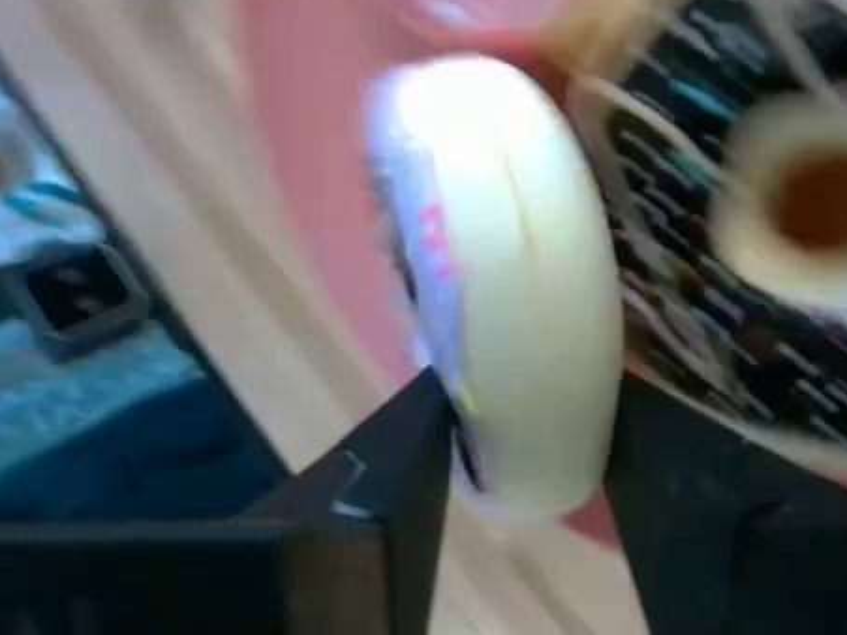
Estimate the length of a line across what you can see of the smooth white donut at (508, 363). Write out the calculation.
True span: about 3.1 cm
Edge pixels: (413, 311), (611, 249)
Apparent span = sqrt((611 - 413)^2 + (311 - 249)^2) = 207 px
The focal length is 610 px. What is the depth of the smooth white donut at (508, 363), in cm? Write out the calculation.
Distance = focal length * true span / apparent span = 610 * 3.1 / 207 = 9.1 cm
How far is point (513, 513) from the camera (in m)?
0.101
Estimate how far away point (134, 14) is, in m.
0.229
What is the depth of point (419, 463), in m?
0.070
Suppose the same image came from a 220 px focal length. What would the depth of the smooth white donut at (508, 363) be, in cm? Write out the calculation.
Distance = focal length * true span / apparent span = 220 * 3.1 / 207 = 3.3 cm
